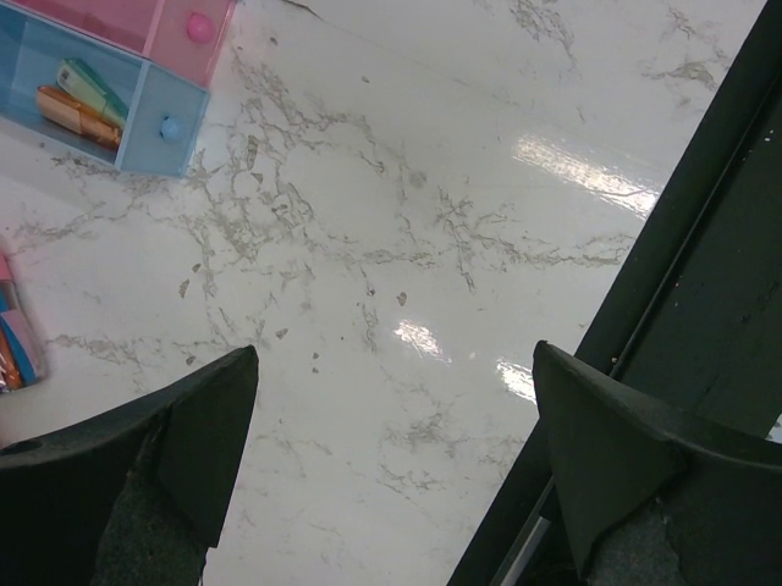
the pink bin at pixel (177, 33) left-right relation to gripper: left
forward reach from the fingertips to the pink bin at pixel (177, 33): 26.2 centimeters
